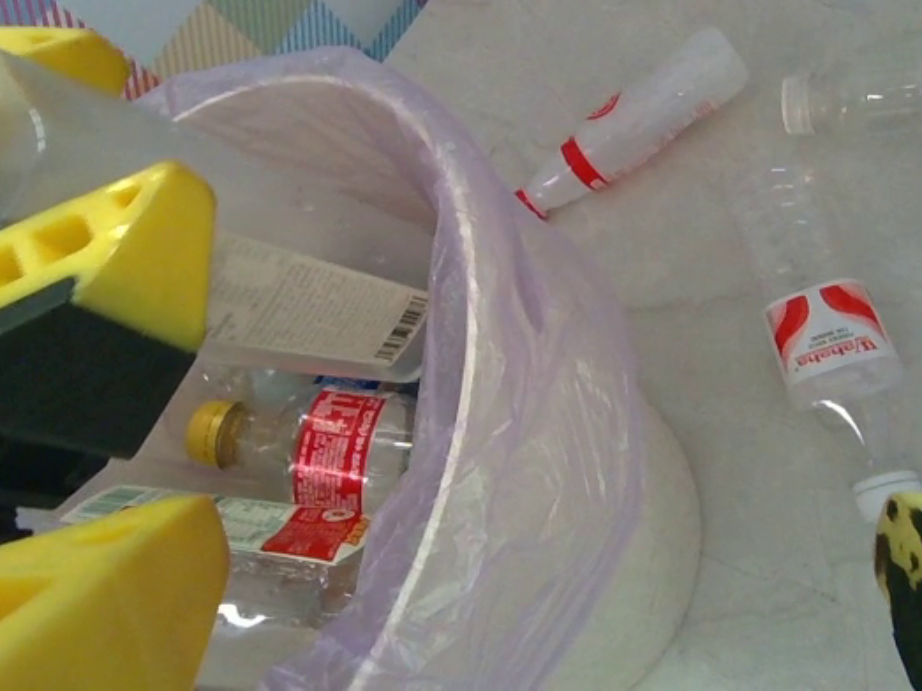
Q: The barcode bottle at pixel (312, 443) sideways from the fingers: how far? Answer in a sentence.
A: It's 9.5 centimetres left.
Q: How far does the arm still need to advance before the fingertips are even with the barcode bottle at pixel (312, 443)? Tell me briefly.
A: About 15.5 centimetres along the axis.
